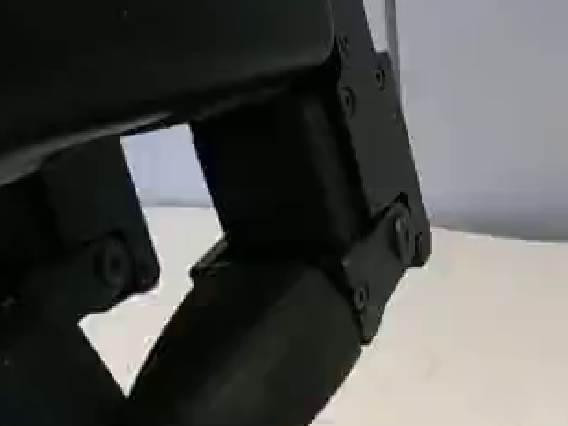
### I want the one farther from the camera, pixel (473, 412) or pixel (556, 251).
Probably pixel (556, 251).

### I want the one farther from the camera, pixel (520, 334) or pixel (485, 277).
Probably pixel (485, 277).

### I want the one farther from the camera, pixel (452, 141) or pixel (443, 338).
Probably pixel (452, 141).

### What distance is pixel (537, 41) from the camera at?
Close to 39.6 centimetres.

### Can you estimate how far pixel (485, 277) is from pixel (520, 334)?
approx 6.3 centimetres

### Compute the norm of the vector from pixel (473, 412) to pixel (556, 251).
I'd say 16.3 centimetres.

